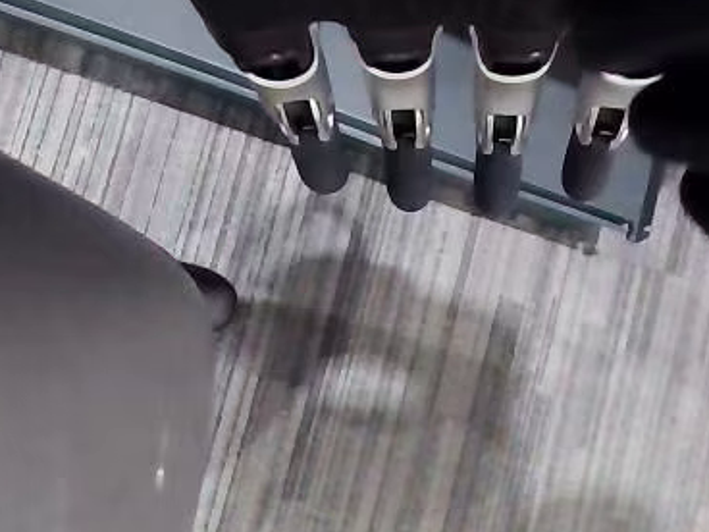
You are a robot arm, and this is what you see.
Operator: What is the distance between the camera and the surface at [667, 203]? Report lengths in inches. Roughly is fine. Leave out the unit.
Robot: 27
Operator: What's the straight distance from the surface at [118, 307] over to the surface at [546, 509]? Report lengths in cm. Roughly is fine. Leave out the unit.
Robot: 59
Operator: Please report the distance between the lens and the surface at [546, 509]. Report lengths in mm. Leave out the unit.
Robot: 633
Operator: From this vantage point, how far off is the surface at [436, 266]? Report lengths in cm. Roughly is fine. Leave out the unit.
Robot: 65
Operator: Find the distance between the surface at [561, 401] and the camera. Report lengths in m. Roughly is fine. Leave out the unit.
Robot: 0.65
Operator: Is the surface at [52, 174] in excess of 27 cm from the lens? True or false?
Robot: true
